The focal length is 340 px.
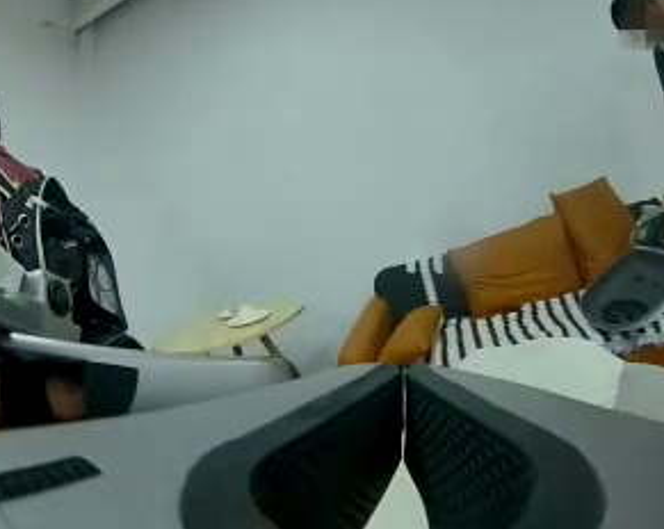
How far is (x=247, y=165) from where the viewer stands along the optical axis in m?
1.864

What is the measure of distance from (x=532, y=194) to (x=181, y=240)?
6.620 feet

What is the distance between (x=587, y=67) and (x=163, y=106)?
8.115ft

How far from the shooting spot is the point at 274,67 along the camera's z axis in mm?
1691

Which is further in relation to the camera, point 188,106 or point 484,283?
point 188,106

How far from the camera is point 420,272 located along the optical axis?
1.635 m

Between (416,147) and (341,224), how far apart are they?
0.558m

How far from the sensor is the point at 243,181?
189.2 centimetres

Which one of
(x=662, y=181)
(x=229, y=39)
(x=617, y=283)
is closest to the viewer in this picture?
(x=617, y=283)

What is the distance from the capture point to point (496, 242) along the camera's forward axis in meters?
1.401

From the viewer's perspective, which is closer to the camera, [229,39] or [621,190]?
[621,190]

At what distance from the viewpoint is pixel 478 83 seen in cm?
141.2

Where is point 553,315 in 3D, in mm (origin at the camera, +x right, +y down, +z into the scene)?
(853, 237, 1186)

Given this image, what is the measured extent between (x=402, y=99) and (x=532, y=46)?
74.0cm

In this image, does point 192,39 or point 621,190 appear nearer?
point 621,190

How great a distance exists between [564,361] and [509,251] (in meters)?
0.703

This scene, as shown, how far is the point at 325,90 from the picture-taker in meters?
1.643

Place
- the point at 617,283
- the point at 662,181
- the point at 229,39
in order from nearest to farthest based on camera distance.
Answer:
the point at 617,283 < the point at 662,181 < the point at 229,39

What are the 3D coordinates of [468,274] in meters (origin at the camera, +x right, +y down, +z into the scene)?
(0.595, 0.060, 1.436)

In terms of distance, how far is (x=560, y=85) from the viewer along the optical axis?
50.70 inches

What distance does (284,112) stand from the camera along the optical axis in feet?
5.693

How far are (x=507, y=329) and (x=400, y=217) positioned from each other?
29.70 inches

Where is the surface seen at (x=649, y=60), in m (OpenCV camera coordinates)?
(1.640, -1.014, 1.090)
